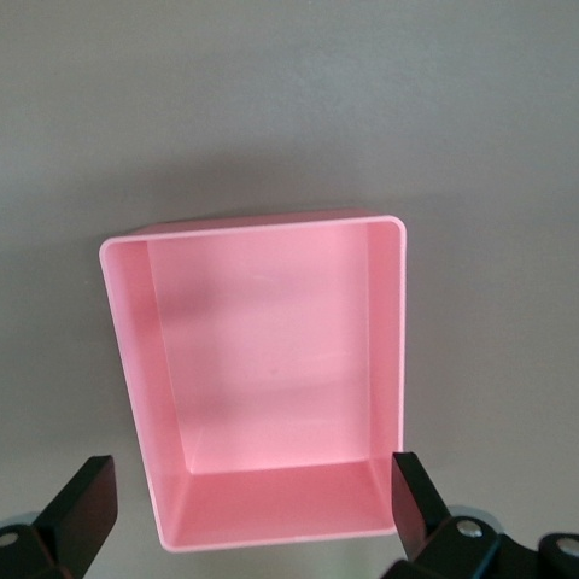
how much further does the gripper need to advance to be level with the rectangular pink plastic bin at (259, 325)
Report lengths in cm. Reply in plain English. Projected onto the approach axis, the distance from the fingertips to the rectangular pink plastic bin at (259, 325) comes to 33.3 cm.
